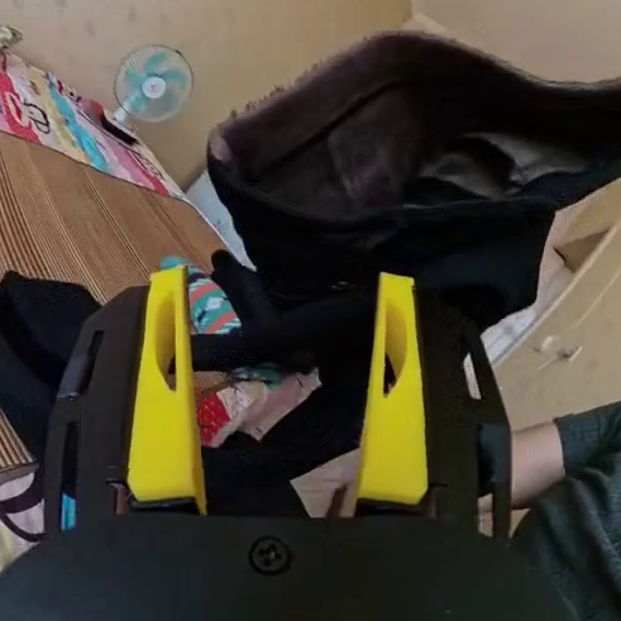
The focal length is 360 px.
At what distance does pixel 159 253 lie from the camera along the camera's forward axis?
99.5 centimetres

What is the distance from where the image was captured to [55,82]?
1.09 m

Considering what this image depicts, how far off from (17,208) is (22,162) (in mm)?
215

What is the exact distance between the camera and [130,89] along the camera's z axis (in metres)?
1.30

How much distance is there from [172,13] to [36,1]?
0.67 m

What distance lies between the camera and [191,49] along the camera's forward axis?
1517mm

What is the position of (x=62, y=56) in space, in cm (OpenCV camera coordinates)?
(-107.0, -108.7, 106.9)

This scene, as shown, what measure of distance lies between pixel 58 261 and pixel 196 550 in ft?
2.47

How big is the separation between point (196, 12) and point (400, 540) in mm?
2069

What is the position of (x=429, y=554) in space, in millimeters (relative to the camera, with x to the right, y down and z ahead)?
(20, 40, 51)

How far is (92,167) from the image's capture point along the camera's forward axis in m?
0.99

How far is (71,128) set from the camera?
1035 millimetres

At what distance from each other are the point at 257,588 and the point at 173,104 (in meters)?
1.80

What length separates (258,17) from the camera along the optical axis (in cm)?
159.9

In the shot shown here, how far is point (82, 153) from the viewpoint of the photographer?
988 mm

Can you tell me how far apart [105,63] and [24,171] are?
1.02 meters

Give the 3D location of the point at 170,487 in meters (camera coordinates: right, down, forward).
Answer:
(-0.027, 0.035, 0.062)

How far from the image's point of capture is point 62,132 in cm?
96.1
